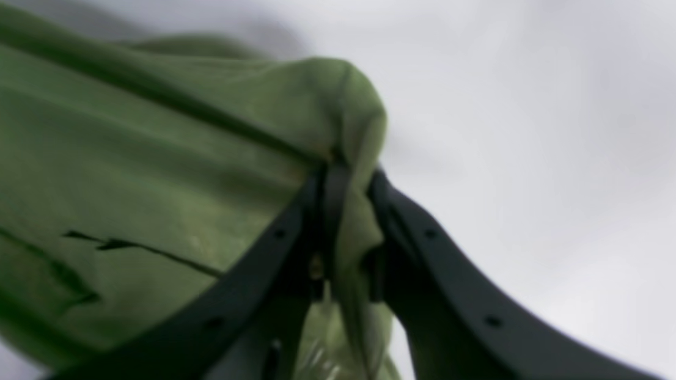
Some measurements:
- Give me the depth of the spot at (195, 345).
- 5.3 centimeters
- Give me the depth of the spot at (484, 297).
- 6.1 centimeters
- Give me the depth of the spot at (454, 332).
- 6.0 centimeters
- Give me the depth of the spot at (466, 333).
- 5.5 centimeters
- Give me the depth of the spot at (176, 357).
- 5.1 centimeters
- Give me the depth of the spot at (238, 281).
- 6.8 centimeters
